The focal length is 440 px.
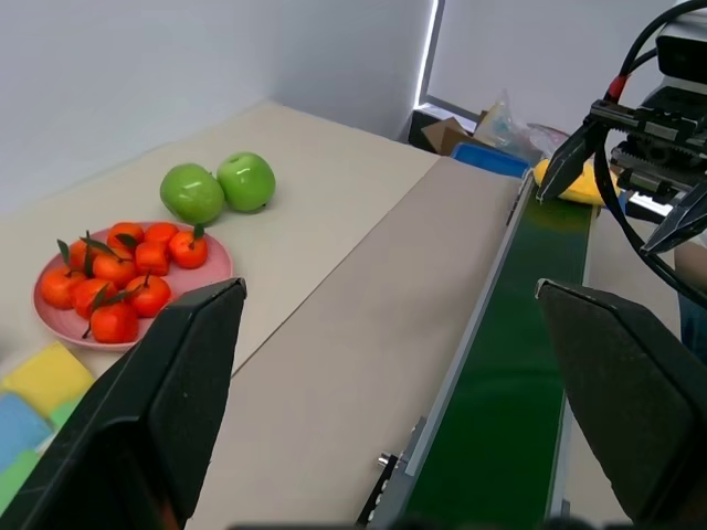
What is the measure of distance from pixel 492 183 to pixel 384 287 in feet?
1.105

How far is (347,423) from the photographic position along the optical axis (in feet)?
1.227

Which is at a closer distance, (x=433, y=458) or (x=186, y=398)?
(x=186, y=398)

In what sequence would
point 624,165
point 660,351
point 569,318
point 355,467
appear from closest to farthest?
point 660,351 < point 569,318 < point 624,165 < point 355,467

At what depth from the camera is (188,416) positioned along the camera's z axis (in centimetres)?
6.9

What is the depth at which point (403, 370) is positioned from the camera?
0.422 meters

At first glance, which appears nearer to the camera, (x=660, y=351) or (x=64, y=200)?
(x=660, y=351)

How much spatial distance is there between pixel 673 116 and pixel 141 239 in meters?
0.481

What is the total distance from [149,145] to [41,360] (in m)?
0.419

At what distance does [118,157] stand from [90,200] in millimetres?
82

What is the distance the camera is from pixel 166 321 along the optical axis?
7.4 centimetres

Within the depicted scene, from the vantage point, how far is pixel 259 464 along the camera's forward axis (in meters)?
0.341

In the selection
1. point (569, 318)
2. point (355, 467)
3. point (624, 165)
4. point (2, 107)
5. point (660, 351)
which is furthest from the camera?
point (2, 107)

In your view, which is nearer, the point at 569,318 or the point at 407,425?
the point at 569,318

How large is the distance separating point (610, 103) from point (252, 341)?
0.356 m

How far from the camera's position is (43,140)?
0.535 meters

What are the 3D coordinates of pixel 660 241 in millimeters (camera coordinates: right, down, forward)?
(159, -13, 223)

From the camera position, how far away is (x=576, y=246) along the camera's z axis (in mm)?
498

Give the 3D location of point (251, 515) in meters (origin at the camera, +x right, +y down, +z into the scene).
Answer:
(-0.074, 0.181, 0.313)

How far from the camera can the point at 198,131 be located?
2.483 ft

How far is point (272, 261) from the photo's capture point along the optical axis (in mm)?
531

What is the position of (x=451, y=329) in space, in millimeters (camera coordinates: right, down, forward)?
(104, 68, 467)

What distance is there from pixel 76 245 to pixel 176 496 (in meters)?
0.471
